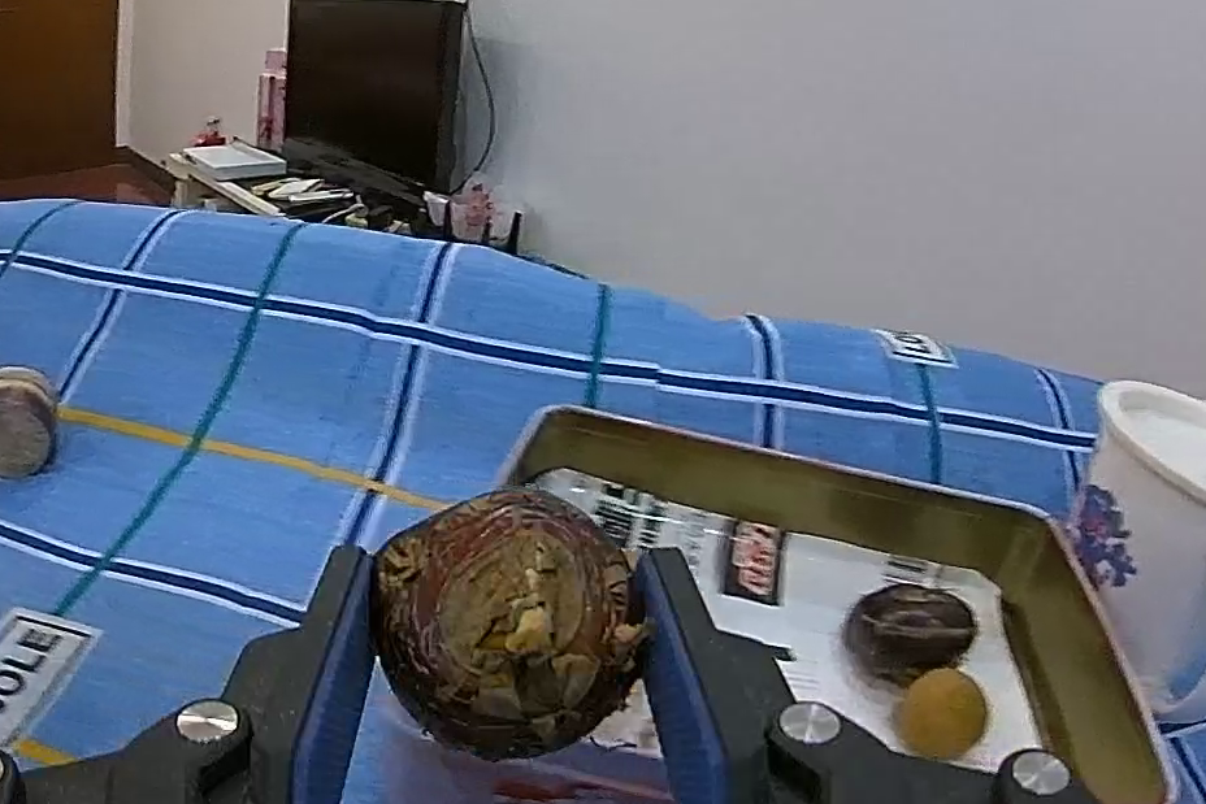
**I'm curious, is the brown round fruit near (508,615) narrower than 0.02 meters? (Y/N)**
N

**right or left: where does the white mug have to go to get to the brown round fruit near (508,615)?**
left

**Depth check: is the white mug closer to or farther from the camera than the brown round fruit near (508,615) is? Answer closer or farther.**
farther

